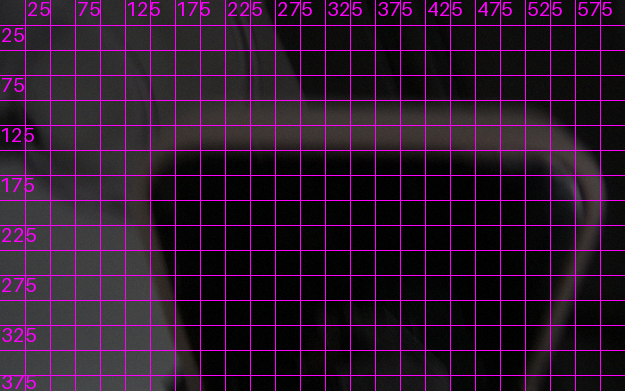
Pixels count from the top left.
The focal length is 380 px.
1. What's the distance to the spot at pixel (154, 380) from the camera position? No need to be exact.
0.20 m.
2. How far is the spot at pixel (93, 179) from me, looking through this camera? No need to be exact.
0.18 m.
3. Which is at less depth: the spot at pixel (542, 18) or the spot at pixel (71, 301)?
The spot at pixel (542, 18).
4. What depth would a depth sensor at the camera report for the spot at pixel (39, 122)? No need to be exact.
0.17 m.
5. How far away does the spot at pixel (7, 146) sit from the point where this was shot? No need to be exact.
0.15 m.
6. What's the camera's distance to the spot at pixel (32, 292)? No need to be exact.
0.17 m.
